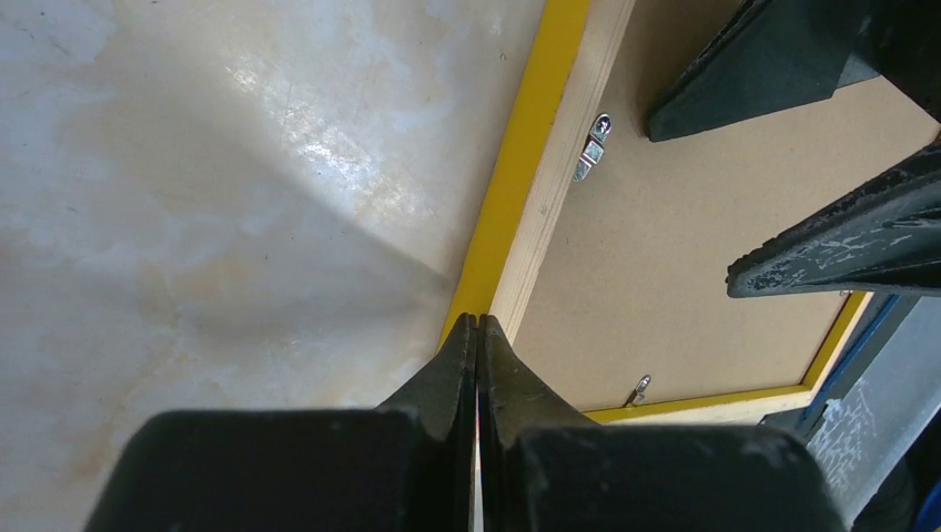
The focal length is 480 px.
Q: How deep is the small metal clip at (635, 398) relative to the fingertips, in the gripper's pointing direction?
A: 20 mm
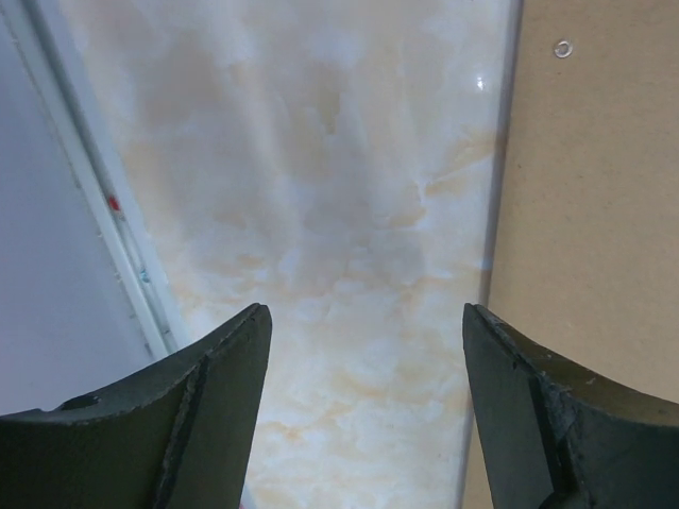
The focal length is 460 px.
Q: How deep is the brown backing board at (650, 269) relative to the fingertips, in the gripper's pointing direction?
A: 21 mm
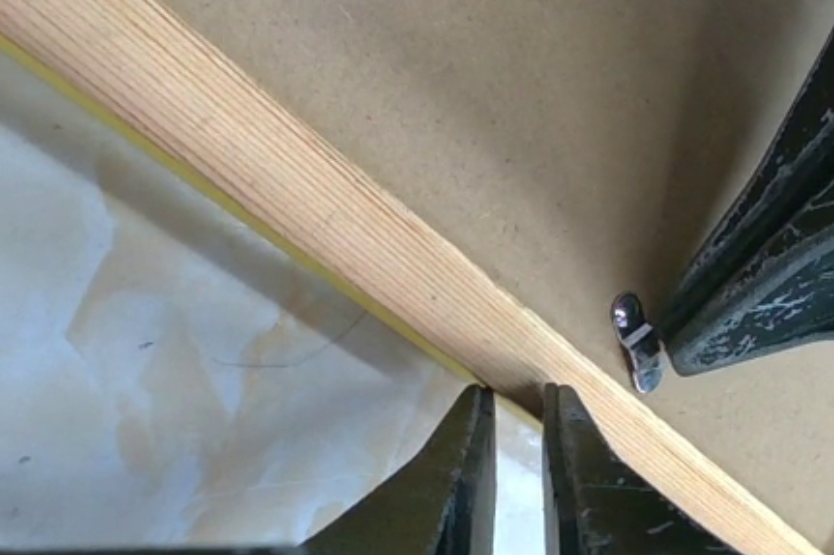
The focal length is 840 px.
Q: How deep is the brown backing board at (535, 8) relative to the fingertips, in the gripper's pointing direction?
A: 49 mm
